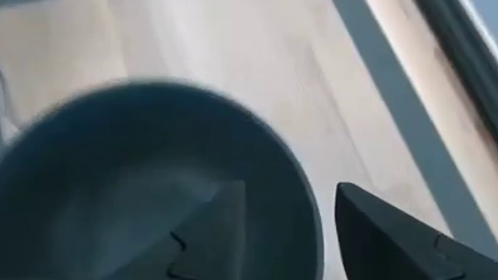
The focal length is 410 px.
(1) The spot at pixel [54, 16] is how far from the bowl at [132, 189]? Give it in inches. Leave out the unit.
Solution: 5.9
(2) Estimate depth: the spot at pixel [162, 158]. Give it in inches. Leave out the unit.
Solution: 8.6
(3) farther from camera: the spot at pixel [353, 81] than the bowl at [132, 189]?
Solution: yes
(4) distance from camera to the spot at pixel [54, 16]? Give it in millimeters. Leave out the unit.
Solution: 284
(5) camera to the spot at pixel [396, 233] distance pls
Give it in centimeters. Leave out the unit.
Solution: 7.4
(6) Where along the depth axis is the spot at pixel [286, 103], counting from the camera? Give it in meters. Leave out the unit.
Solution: 0.276
